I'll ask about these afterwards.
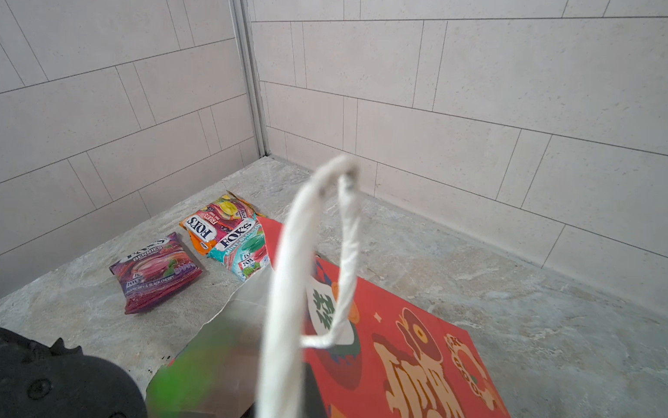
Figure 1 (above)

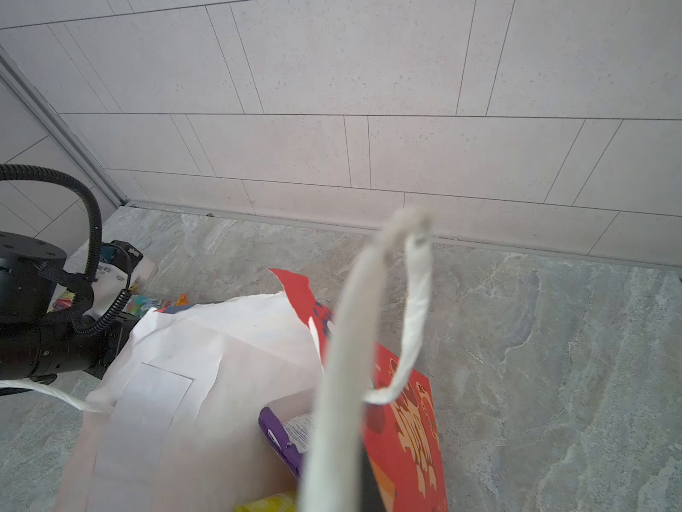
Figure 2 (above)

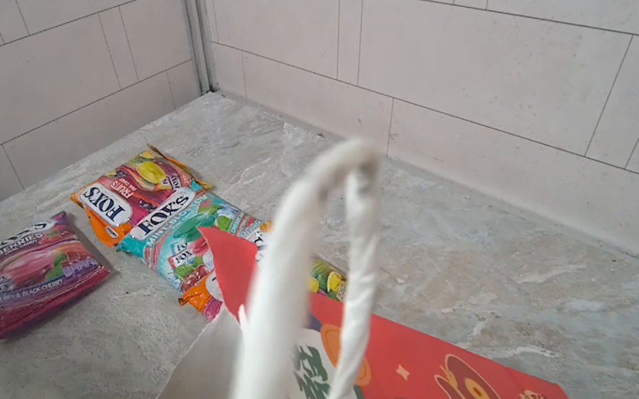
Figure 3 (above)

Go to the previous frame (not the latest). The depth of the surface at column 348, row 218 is 0.59 m.
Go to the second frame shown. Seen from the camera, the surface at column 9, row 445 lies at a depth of 0.39 m.
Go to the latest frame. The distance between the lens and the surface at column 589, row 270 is 0.51 m.
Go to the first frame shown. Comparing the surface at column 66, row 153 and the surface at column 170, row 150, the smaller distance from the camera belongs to the surface at column 66, row 153.
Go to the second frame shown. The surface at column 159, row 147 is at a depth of 0.60 m.
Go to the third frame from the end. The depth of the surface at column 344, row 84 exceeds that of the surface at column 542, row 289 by 0.15 m.
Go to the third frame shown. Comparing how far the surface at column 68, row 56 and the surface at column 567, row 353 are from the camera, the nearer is the surface at column 567, row 353.
